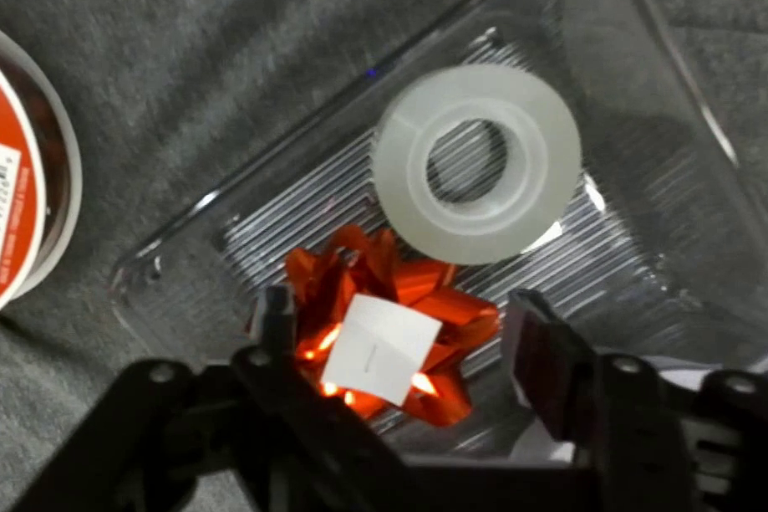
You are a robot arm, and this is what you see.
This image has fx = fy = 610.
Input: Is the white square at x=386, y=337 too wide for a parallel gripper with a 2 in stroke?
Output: Nope
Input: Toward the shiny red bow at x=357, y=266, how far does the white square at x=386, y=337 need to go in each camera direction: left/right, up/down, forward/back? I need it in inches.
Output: 0.3 in to the left, then 0.8 in up, then 0.1 in forward
